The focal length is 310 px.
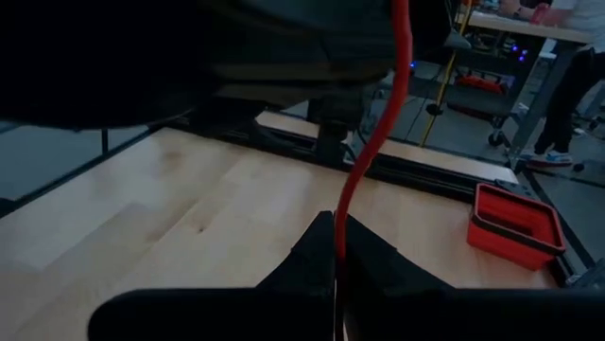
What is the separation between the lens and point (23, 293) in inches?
12.25

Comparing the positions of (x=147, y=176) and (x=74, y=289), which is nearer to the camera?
(x=74, y=289)

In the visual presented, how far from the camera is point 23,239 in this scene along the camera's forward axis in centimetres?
36.6

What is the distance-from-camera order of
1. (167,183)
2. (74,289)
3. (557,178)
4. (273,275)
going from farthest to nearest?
(557,178) → (167,183) → (74,289) → (273,275)

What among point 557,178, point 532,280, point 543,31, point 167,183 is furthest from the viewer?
point 557,178

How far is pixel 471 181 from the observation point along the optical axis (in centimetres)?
56.2

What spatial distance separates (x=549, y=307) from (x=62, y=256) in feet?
1.484

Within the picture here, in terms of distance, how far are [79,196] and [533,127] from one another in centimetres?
260.8

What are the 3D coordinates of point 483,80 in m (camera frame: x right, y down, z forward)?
(1.625, -0.826, 2.773)

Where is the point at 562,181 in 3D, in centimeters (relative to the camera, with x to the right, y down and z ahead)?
(187.2, 7.1, 220.1)

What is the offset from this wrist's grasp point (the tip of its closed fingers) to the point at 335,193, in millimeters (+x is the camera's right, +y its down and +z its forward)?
(39, 18, 405)

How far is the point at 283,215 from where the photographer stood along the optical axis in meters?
0.455

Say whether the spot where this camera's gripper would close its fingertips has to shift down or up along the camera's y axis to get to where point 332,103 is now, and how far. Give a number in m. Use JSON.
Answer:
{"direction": "up", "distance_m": 0.131}

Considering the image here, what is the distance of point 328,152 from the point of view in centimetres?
57.2

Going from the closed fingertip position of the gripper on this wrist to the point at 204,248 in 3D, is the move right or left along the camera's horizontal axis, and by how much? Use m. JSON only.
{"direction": "left", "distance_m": 0.138}

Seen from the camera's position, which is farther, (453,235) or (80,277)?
(453,235)

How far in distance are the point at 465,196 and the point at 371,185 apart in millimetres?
166

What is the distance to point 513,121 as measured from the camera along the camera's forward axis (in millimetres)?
2556

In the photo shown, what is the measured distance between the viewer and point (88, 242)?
0.372 m

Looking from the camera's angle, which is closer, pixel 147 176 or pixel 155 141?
pixel 147 176

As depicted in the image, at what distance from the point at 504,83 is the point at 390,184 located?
2.792 m

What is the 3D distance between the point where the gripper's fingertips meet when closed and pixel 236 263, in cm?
29.6

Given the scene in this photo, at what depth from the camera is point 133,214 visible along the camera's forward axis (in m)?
0.422

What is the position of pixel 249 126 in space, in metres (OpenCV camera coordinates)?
(-0.111, -0.089, 0.606)

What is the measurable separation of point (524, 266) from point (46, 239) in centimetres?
62.5

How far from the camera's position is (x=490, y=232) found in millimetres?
421

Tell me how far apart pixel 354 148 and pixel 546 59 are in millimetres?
2567
